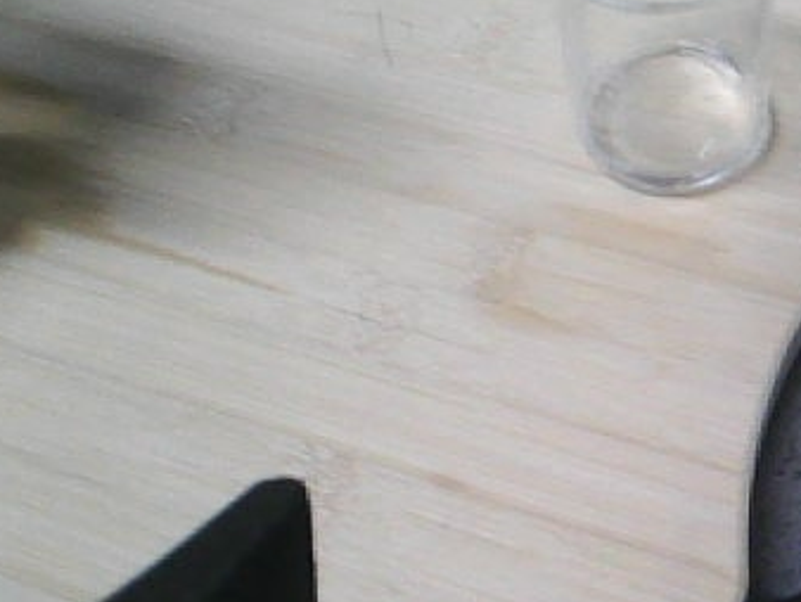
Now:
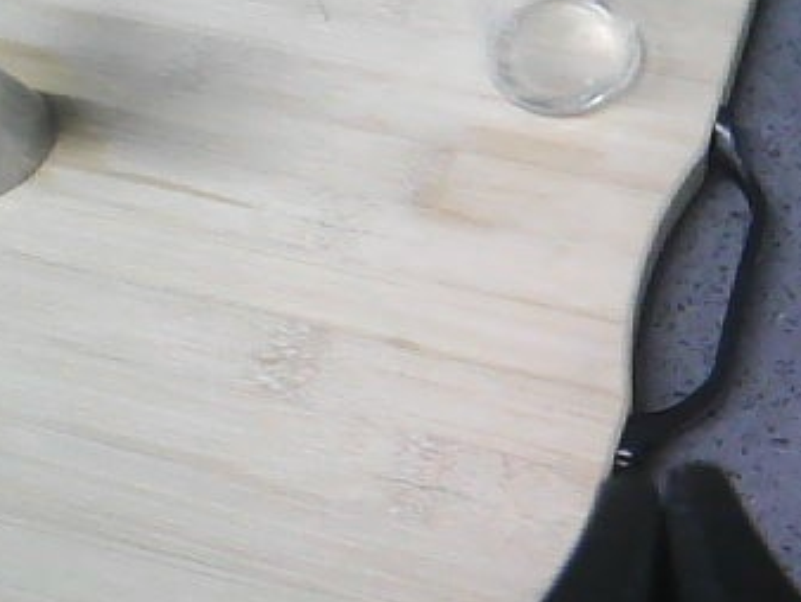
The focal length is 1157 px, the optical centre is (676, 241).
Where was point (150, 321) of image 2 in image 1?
[132, 432]
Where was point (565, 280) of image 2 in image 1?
[665, 410]
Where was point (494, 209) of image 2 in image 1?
[578, 310]
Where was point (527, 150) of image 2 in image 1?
[624, 236]
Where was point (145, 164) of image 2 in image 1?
[153, 229]
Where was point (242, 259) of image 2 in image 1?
[257, 357]
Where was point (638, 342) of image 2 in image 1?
[755, 495]
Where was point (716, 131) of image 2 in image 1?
out of view
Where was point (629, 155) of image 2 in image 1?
[753, 249]
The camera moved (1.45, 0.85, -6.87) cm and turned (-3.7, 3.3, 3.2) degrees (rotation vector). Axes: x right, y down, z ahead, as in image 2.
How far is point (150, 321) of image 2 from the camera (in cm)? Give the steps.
In image 1: (132, 432)
Lens distortion: small
Without the rotation = (132, 432) rotated by (3.7, -3.3, -3.2) degrees = (64, 393)
Parallax in x = 64 - 150 = -86 px
Pixels from centre = 64 - 676 = -612 px
Depth = (focal length · move right - pixels from centre · move ahead) / parallax = (1157 · 1.45 - (-612) · (-6.87)) / (-86) = (1677.65 - 4204.44) / (-86) = -2526.79 / (-86) = 29.4 cm
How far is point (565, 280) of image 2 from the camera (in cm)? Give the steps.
In image 1: (665, 410)
Lens distortion: small
Without the rotation = (665, 410) rotated by (3.7, -3.3, -3.2) degrees = (606, 337)
Parallax in y = 337 - 280 = 57 px
Pixels from centre = 337 - 241 = 96 px
Depth = (focal length · move down - pixels from centre · move ahead) / parallax = (1157 · 0.85 - 96 · (-6.87)) / 57 = (983.45 - (-659.52)) / 57 = 1642.97 / 57 = 28.8 cm
